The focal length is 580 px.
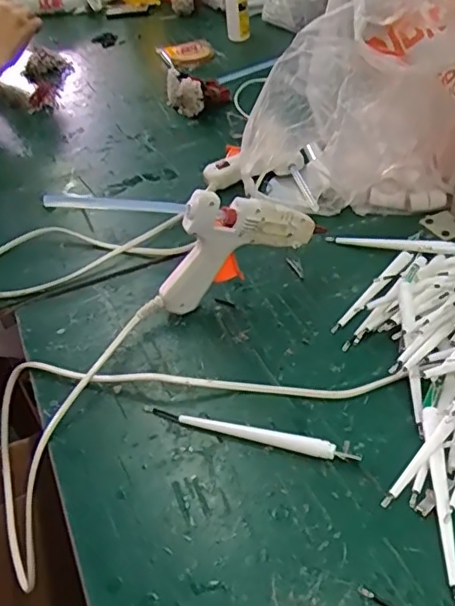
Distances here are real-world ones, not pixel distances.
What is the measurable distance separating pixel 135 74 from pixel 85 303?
20.41 inches

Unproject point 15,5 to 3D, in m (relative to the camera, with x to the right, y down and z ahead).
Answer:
(-0.274, -0.386, 0.764)

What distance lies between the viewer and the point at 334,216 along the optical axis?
58.4 cm

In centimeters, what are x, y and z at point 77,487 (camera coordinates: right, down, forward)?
(-10.0, 12.4, 39.3)

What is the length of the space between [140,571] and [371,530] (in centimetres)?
14.2

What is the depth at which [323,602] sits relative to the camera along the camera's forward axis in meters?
0.322

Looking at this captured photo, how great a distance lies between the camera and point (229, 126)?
0.711m

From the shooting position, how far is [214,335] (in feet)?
1.585

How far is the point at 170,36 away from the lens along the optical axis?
3.549ft

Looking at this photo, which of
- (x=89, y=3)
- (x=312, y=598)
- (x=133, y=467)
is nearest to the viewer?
(x=312, y=598)

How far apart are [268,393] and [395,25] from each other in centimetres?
37.3

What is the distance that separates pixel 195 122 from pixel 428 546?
60.5 centimetres

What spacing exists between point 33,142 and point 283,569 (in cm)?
65.4

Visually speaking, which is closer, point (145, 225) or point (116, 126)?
point (145, 225)

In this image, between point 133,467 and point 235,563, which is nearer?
point 235,563

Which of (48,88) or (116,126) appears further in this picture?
(48,88)

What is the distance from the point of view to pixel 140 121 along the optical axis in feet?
2.564

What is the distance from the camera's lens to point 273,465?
1.277 feet

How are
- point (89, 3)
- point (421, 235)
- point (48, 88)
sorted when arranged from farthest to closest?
point (89, 3) > point (48, 88) > point (421, 235)

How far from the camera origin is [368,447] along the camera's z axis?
392 millimetres

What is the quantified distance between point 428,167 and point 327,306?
186mm

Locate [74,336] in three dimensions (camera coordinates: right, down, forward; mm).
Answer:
(-131, 29, 501)

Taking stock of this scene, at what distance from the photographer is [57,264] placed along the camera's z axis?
0.573 metres
